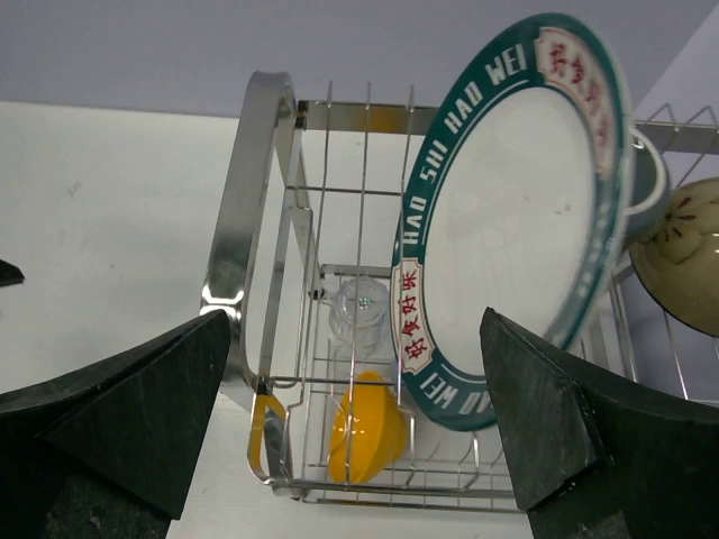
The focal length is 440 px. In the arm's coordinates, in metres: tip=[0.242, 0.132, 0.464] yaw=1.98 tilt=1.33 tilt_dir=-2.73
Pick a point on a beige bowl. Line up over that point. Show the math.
Beige bowl: at (675, 257)
Spot straight below the gripper: (360, 432)
Error right in the image: about 0.194 m
Error up in the image: about 0.076 m
Image right, in the arm's axes = (cos(yaw), sin(yaw)) = (cos(1.98), sin(1.98)) = (-0.398, 0.917)
Image up, in the arm's axes = (-sin(yaw), cos(yaw)) = (-0.917, -0.398)
Move = error right * image right + error up * image up = 0.194 * (-0.398, 0.917) + 0.076 * (-0.917, -0.398) = (-0.147, 0.148) m
Target = tip + move = (0.242, 0.132) + (-0.147, 0.148) = (0.095, 0.280) m
Distance to move = sqrt((-0.147)^2 + 0.148^2) = 0.209 m
Lined up before the move (within 0.02 m)? 0.209 >= 0.02, so no
